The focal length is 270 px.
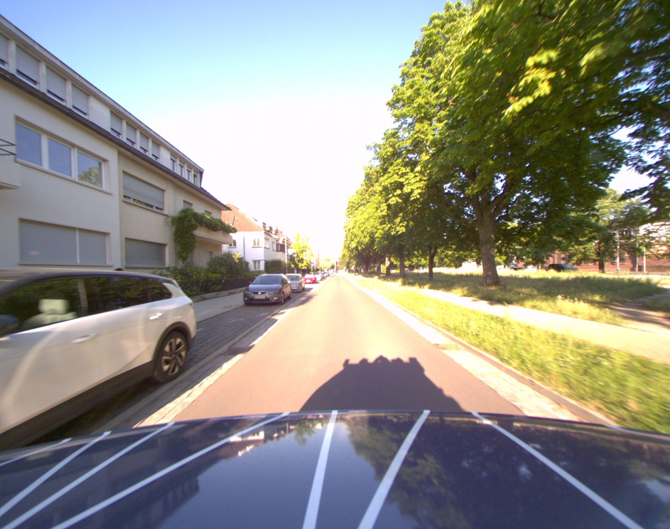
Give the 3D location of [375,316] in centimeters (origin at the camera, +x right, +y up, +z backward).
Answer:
(129, -164, -851)

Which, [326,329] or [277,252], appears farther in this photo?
[277,252]

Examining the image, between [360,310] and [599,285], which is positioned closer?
[360,310]

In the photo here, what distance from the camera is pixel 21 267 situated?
825cm

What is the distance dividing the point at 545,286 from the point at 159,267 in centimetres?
1939

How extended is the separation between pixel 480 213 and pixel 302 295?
12.0 m

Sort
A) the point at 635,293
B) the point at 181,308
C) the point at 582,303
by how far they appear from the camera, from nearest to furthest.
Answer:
the point at 181,308, the point at 582,303, the point at 635,293

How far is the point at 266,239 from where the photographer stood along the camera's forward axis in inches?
1514

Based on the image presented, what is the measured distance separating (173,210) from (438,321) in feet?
53.6

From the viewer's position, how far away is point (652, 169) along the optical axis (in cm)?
827

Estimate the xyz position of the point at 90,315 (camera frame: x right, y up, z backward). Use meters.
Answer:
(-2.59, -0.55, -2.87)

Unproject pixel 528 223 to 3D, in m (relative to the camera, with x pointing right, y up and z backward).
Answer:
(10.74, 2.24, -15.14)

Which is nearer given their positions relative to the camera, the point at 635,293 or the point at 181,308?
the point at 181,308

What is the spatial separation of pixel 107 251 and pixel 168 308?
1019cm

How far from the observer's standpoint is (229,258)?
18.5 metres

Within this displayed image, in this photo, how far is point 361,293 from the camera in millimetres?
15372

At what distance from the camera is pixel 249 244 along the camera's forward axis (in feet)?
121

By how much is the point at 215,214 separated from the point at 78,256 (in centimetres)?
1274

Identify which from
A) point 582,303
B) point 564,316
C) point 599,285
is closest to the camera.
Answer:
point 564,316

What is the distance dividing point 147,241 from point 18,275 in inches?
241

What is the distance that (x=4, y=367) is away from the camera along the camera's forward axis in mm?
2024

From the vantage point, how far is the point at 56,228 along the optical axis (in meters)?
9.50

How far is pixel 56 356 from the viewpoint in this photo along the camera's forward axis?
238cm
